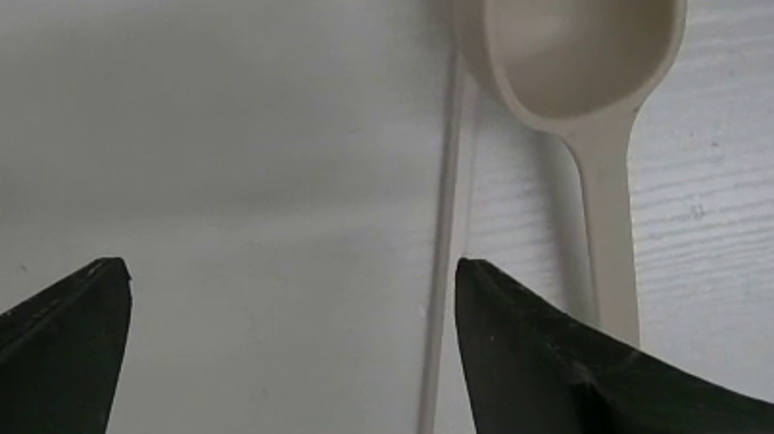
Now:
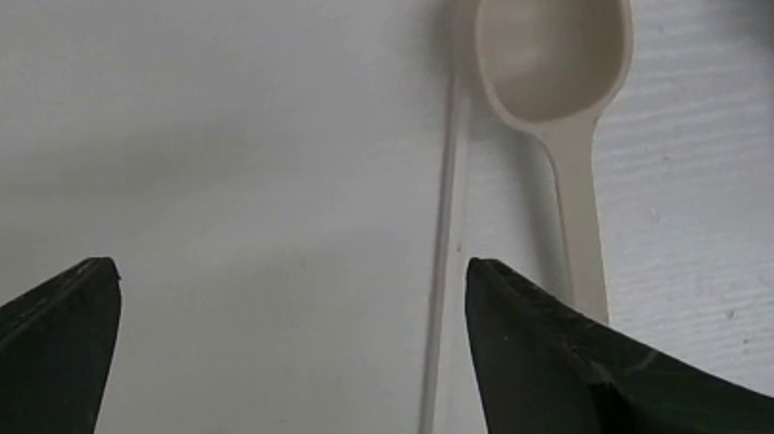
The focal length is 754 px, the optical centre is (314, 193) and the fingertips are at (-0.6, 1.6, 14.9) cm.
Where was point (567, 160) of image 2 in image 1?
[596, 162]
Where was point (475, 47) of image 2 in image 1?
[484, 25]
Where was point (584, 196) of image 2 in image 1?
[616, 204]
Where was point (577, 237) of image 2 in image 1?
[605, 249]
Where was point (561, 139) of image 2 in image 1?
[590, 137]
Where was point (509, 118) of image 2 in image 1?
[526, 115]
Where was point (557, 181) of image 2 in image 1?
[584, 186]
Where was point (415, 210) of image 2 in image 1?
[409, 211]
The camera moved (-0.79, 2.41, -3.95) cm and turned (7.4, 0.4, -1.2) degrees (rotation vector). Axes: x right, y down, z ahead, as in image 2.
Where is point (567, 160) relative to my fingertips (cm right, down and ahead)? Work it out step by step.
In image 1: (596, 162)
Lens distortion: small
Without the rotation = (596, 162) rotated by (-7.4, -0.4, 1.2) degrees = (591, 265)
Disparity in y = 265 - 160 = 105 px
Pixels from centre = 265 - 193 = 72 px
Depth = (focal length * move down - pixels from centre * move ahead) / disparity = (754 * 2.41 - 72 * (-3.95)) / 105 = (1817.14 - (-284.4)) / 105 = 2101.54 / 105 = 20.0 cm
Right of the camera = (x - centre x) * depth / focal length = (567 - 314) * 20.0 / 754 = 6.7 cm
Down from the camera = (y - centre y) * depth / focal length = (160 - 193) * 20.0 / 754 = -0.9 cm
Offset = (right, down, depth) - fingertips = (6.7, -0.9, 20.0) - (-0.6, 1.6, 14.9) = (7.3, -2.5, 5.1) cm
Would the fingertips close on that exact spot? no
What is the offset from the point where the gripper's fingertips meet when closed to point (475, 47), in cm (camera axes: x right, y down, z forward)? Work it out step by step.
In image 1: (484, 25)
Lens distortion: small
Without the rotation = (484, 25) rotated by (-7.4, -0.4, 1.2) degrees = (478, 129)
Disparity in y = 129 - 47 = 82 px
Pixels from centre = 129 - 193 = -64 px
Depth = (focal length * move down - pixels from centre * move ahead) / disparity = (754 * 2.41 - (-64) * (-3.95)) / 82 = (1817.14 - 252.8) / 82 = 1564.34 / 82 = 19.1 cm
Right of the camera = (x - centre x) * depth / focal length = (475 - 314) * 19.1 / 754 = 4.1 cm
Down from the camera = (y - centre y) * depth / focal length = (47 - 193) * 19.1 / 754 = -3.7 cm
Offset = (right, down, depth) - fingertips = (4.1, -3.7, 19.1) - (-0.6, 1.6, 14.9) = (4.7, -5.3, 4.2) cm
Would the fingertips close on that exact spot? no
